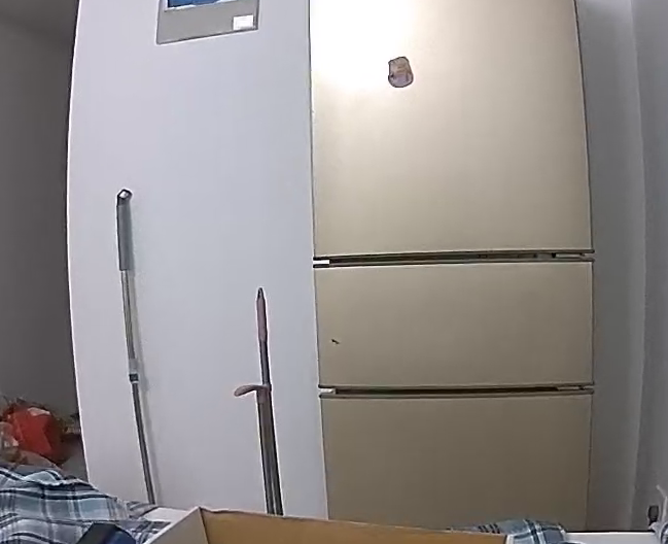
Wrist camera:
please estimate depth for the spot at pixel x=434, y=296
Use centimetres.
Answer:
~116.3 centimetres
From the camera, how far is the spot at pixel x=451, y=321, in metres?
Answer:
~1.158 metres
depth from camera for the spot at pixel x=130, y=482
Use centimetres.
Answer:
~188.4 centimetres
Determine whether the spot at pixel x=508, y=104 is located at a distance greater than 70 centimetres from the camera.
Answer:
yes
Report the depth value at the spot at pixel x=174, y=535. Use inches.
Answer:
~16.7 inches
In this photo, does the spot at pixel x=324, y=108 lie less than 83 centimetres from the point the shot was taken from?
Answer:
no
